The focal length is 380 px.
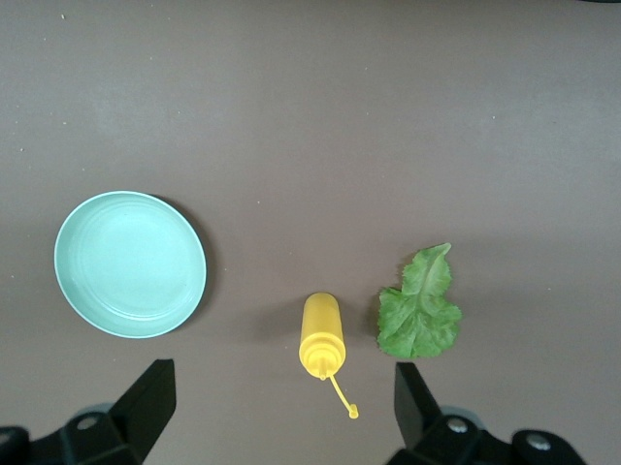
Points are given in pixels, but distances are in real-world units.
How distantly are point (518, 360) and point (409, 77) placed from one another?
0.415 meters

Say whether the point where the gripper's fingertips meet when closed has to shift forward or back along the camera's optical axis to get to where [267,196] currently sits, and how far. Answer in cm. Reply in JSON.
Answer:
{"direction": "forward", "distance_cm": 32.6}

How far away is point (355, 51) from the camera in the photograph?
1.497ft

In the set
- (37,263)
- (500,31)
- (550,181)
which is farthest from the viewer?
(37,263)

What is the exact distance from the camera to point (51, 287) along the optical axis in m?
0.518

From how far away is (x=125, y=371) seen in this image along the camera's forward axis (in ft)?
1.771

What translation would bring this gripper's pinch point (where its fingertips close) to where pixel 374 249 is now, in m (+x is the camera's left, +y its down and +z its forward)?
(-0.092, -0.039, 0.337)

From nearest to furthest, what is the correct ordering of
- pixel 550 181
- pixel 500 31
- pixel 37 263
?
pixel 500 31
pixel 550 181
pixel 37 263

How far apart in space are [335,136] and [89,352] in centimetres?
46.1

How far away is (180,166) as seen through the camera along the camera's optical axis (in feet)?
1.590

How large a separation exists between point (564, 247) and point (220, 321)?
18.71 inches

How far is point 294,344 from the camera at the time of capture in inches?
20.76

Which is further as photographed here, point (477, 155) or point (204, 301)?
point (204, 301)

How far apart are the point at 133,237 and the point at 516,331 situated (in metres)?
0.539

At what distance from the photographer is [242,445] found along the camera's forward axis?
55.8 cm

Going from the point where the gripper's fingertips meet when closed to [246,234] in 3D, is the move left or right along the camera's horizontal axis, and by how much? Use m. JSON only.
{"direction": "left", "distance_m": 0.077}

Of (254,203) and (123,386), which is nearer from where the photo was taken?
(254,203)

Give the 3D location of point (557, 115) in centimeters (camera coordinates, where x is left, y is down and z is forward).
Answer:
(-30.6, -14.8, 46.5)

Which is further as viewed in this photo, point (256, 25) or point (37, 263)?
point (37, 263)

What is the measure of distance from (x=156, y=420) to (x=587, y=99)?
0.565m

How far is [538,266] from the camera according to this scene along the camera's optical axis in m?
0.501

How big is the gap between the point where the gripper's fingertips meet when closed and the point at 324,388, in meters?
0.411

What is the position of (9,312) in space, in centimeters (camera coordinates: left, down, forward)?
(43.0, 11.1, 52.6)

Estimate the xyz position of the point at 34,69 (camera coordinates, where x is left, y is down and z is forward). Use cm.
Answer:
(34.9, -20.7, 46.6)

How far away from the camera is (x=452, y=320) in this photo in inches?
19.60

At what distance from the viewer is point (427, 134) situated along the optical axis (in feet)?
1.549

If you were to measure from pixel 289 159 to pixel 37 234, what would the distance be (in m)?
0.359
